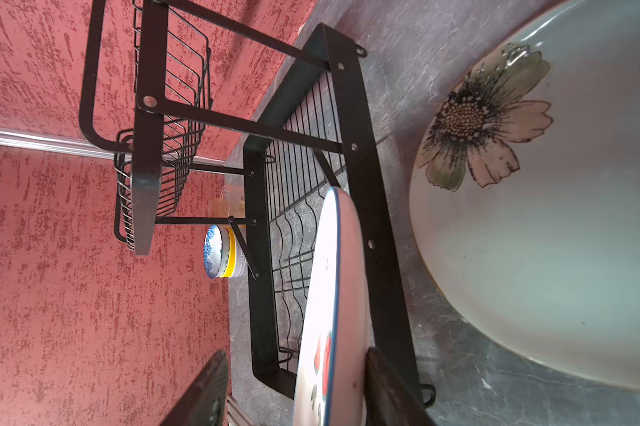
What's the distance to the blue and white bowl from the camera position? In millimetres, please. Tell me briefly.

571 mm.

